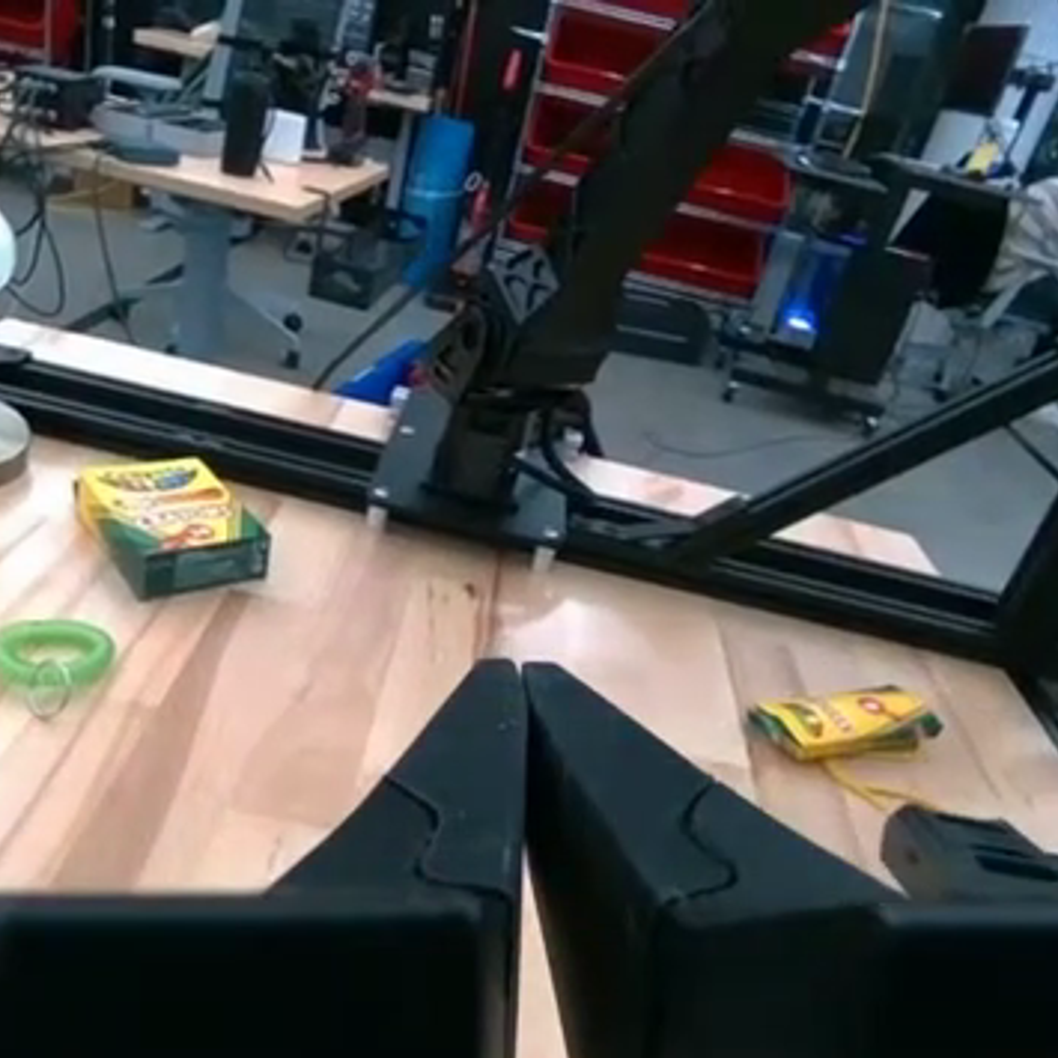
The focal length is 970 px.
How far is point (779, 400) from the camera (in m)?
3.813
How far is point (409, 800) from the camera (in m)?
0.072
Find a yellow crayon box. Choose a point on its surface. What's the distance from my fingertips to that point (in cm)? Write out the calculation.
Where the fingertips would meet: at (523, 714), depth ~ 11.0 cm
Yellow crayon box: at (183, 537), depth ~ 49.8 cm
Forward = object depth - fingertip depth = 49.8 - 11.0 = 38.8 cm
Right of the fingertips ~ -13.9 cm
Down from the fingertips ~ -2.3 cm
Distance = sqrt(forward**2 + right**2 + down**2) = sqrt(38.8**2 + (-13.9)**2 + (-2.3)**2) = 41.3 cm
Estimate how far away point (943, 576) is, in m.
0.665
